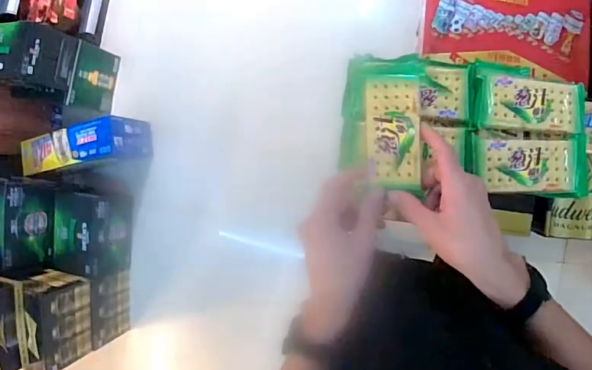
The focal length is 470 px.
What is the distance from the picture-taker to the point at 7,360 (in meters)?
1.03

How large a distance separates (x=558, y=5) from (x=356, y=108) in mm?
435

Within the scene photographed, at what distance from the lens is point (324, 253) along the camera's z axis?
0.46m

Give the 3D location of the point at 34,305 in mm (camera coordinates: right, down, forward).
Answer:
(-738, 334, 1141)

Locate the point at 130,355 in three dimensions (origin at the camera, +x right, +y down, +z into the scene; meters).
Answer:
(-0.666, 0.674, 1.710)

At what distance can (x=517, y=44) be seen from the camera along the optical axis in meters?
0.64

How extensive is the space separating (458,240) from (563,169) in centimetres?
15.9

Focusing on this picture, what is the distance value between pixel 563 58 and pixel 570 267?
92.2 centimetres

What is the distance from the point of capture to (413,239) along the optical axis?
16.86 inches

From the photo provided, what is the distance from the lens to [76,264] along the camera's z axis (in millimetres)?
1389

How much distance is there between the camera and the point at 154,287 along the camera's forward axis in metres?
1.64

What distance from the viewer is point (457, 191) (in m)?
0.42

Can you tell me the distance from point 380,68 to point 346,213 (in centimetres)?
15.7

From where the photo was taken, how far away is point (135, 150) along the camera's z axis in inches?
60.48

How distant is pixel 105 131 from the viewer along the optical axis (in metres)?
1.35

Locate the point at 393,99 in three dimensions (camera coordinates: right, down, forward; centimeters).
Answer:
(9.8, -8.7, 46.5)
